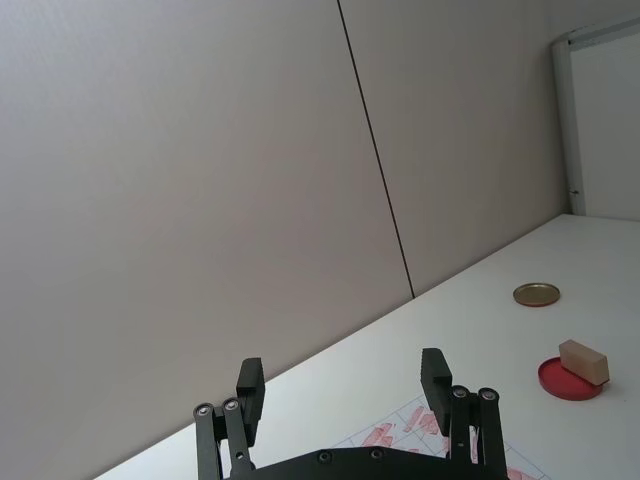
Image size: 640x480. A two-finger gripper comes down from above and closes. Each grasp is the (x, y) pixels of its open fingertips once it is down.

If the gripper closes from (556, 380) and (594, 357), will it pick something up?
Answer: Yes

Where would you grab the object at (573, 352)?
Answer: [[528, 373], [621, 382]]

